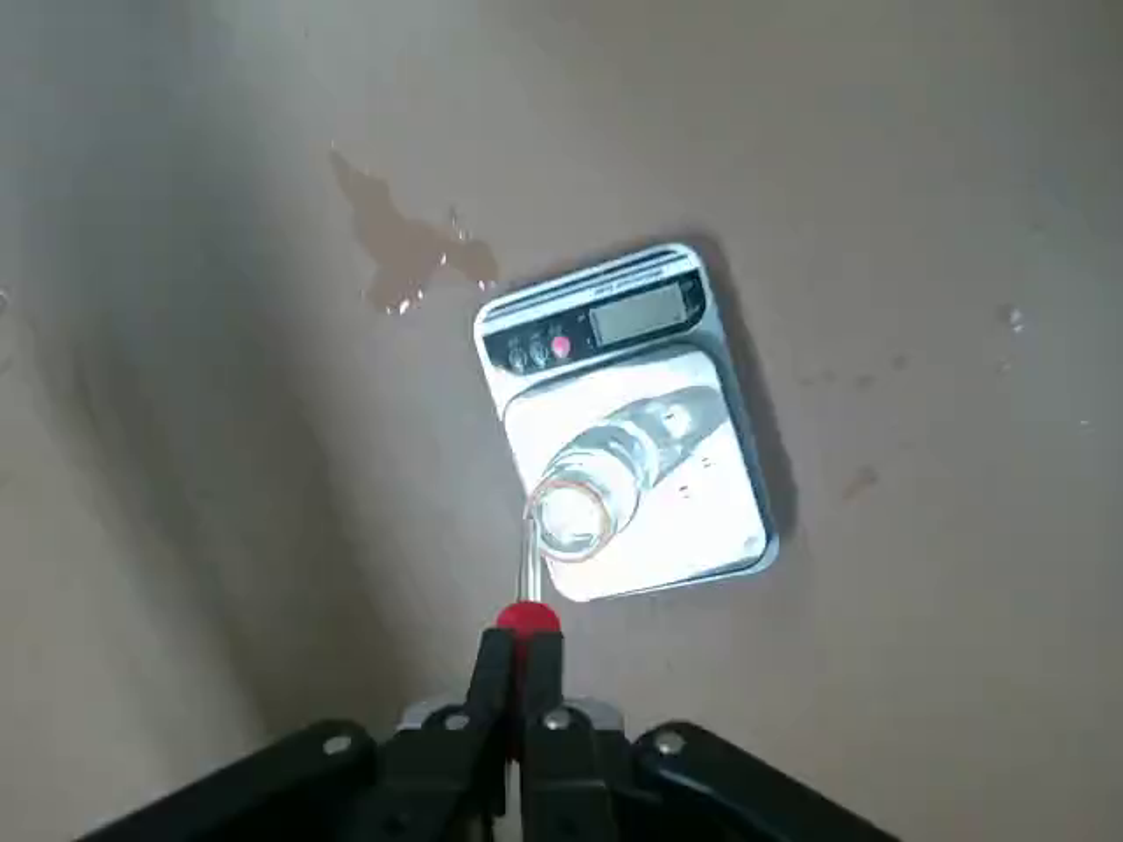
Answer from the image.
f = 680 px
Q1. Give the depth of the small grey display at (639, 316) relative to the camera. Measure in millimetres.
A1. 400

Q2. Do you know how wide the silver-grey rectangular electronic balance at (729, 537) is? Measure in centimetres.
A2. 14.3

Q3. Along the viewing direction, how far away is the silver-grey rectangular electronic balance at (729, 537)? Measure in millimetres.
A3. 405

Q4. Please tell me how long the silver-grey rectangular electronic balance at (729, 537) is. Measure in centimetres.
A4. 20.5

